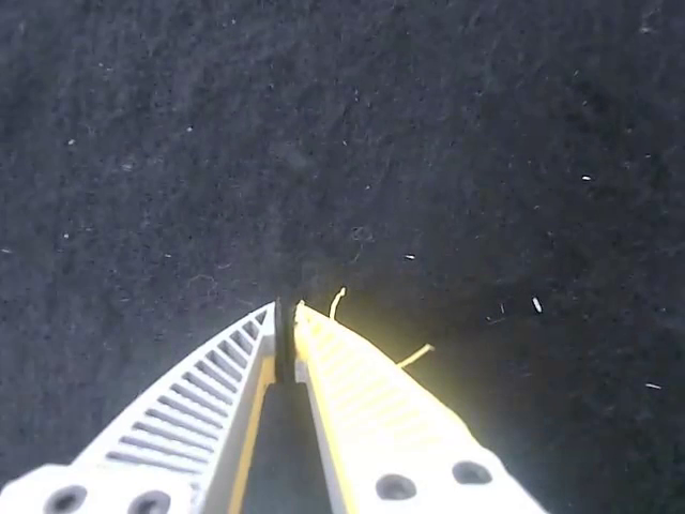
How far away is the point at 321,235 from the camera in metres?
0.136

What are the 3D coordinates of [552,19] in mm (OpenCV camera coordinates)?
(64, -65, 139)

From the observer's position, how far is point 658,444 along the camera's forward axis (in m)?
0.128

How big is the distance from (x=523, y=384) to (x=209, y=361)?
83mm

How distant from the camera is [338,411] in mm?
89

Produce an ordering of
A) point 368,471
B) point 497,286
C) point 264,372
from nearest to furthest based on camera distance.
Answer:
point 368,471
point 264,372
point 497,286

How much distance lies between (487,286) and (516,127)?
0.045 metres

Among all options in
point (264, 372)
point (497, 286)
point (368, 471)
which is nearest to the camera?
point (368, 471)

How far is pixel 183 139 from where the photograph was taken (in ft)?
0.459

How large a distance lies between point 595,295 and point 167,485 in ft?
0.380

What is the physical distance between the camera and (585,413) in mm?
130

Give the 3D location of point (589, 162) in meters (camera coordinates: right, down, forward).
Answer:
(0.072, -0.024, 0.136)

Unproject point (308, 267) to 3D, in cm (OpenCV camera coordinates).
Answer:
(-0.6, 0.5, 13.6)

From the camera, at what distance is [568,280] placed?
0.436ft

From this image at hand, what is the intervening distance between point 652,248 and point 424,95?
2.95 inches

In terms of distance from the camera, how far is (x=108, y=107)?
0.141 metres

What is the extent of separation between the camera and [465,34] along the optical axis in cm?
14.0

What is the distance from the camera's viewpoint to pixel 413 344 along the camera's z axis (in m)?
0.133

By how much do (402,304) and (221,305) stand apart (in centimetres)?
5.0

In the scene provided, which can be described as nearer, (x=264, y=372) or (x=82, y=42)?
(x=264, y=372)

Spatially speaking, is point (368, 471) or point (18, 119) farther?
point (18, 119)

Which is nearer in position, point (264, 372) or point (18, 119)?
point (264, 372)
